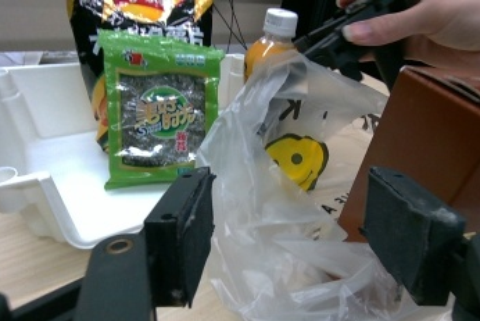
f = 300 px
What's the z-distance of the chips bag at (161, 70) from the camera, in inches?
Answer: Somewhere near 11.2 in.
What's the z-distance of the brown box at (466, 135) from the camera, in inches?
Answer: Somewhere near 3.9 in.
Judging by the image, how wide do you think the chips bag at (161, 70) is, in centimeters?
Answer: 10.0 cm or so.
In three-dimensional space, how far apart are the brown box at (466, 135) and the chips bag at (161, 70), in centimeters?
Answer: Best guess: 26.0 cm.
